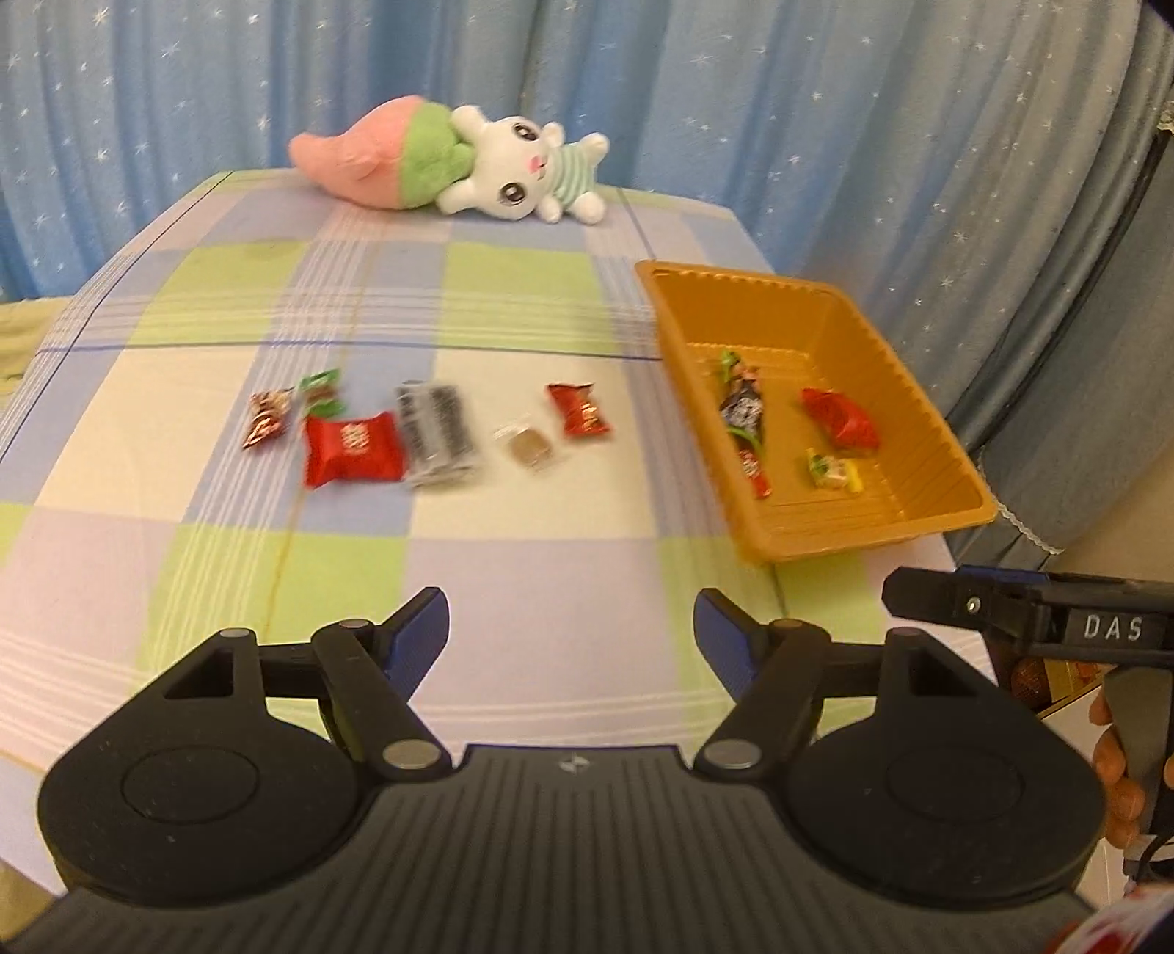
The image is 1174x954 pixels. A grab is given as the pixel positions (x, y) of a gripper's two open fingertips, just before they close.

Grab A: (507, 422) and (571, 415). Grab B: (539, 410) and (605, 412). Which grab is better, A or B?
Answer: B

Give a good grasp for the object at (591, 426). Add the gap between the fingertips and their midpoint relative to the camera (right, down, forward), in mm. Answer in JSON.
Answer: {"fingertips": [[545, 419], [605, 409]], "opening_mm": 46, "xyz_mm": [2, -35, 383]}

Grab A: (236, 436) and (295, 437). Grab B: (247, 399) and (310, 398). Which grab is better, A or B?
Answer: A

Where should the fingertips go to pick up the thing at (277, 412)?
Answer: [[236, 430], [300, 427]]

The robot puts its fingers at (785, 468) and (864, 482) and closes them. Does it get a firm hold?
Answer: Yes

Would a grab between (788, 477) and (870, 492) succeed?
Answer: Yes

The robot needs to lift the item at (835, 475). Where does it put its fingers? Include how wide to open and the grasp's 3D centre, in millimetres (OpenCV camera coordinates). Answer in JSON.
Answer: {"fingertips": [[793, 443], [862, 520]], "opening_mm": 82, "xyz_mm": [192, 12, 384]}

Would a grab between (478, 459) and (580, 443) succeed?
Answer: No

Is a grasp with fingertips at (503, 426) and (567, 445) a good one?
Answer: No

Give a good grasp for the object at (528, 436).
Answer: [[497, 441], [564, 458]]

